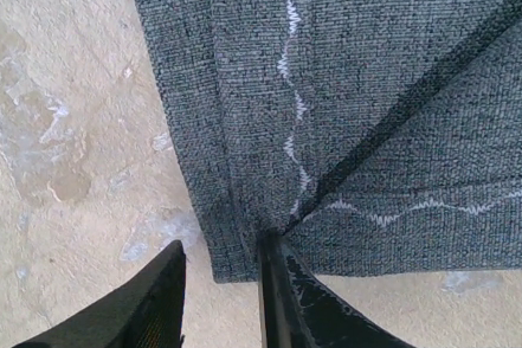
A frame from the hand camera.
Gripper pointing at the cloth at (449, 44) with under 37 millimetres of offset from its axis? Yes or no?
No
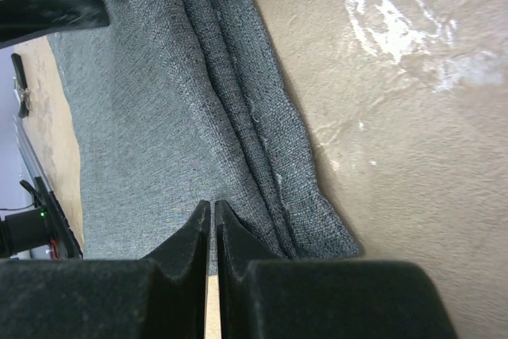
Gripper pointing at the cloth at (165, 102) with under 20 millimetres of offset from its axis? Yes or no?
No
